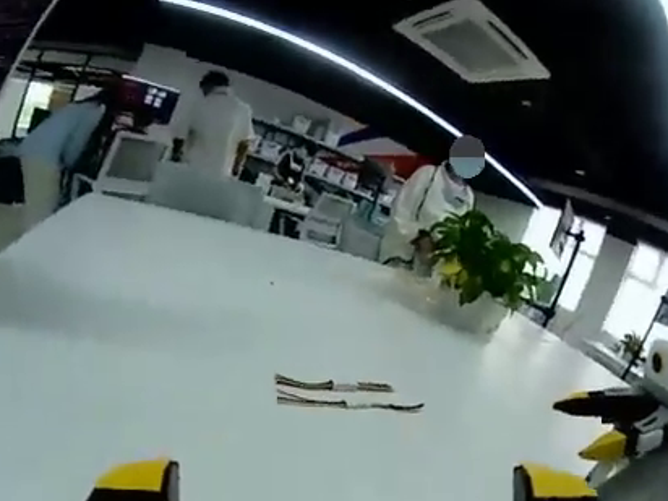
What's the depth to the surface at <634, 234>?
It's about 403.9 centimeters away.

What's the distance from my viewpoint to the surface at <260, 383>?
Roughly 32.8 centimeters.

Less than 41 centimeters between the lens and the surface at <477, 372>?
No

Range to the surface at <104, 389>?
Approximately 22.3 centimeters.

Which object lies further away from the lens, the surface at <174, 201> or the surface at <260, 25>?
I think the surface at <260, 25>.

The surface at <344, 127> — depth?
The surface at <344, 127> sits about 595.8 centimeters away.

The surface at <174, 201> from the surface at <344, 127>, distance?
About 529.9 centimeters, straight-line.

